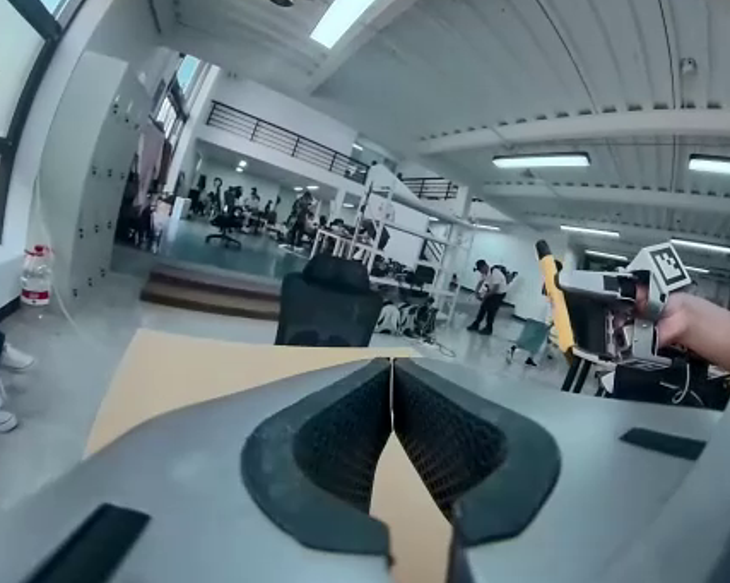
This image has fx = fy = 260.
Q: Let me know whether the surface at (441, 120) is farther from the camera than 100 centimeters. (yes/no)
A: Yes.
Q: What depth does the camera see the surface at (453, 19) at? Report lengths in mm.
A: 1133 millimeters.
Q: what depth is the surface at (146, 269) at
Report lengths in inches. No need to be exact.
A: 93 inches.
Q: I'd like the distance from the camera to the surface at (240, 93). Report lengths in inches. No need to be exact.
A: 142 inches.
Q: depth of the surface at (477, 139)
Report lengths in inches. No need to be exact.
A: 104 inches.
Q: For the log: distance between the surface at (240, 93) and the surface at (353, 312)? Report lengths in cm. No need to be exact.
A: 482 centimeters.
